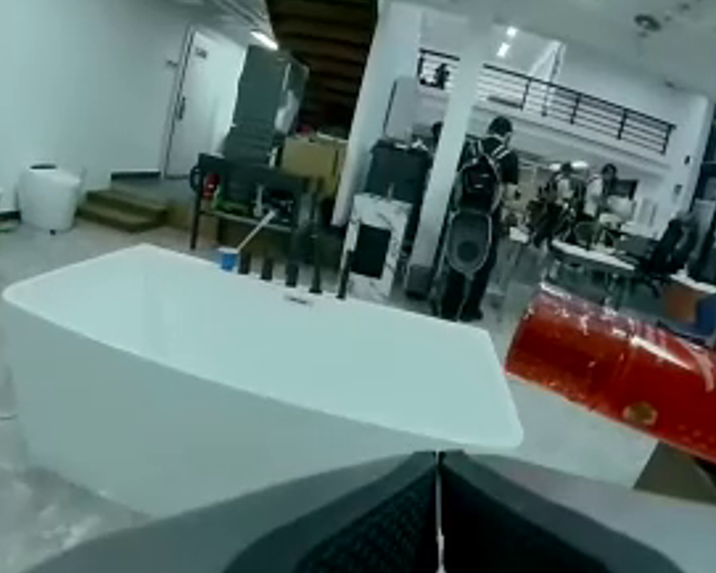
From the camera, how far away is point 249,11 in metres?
4.339

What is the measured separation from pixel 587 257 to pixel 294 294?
276.9 centimetres

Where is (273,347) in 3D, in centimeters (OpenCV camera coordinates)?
(-23.4, 16.8, 111.1)

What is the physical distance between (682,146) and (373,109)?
471.3cm

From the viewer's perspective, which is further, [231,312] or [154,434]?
[231,312]

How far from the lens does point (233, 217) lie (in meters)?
3.577

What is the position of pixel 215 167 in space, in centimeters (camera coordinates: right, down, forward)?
(-123.4, -99.2, 330.3)

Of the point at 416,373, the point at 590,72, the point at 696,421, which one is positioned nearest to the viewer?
the point at 696,421

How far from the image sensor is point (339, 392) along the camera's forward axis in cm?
94.1

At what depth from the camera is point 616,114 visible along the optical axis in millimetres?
4786

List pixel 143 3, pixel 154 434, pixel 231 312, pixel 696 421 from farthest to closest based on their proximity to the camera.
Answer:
pixel 143 3 > pixel 231 312 > pixel 154 434 > pixel 696 421

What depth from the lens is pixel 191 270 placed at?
1.523 m

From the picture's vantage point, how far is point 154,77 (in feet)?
14.078

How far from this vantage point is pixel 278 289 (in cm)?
150.7

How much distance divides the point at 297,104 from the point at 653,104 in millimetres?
5059

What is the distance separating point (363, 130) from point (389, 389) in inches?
129.71

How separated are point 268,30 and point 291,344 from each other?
5.407m

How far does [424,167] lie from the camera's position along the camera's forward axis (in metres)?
3.596

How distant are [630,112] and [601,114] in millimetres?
468

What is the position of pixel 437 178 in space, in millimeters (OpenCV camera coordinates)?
(682, -957, 3372)

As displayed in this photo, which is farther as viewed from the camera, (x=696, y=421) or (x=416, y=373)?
(x=416, y=373)

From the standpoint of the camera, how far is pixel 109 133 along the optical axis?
13.008ft
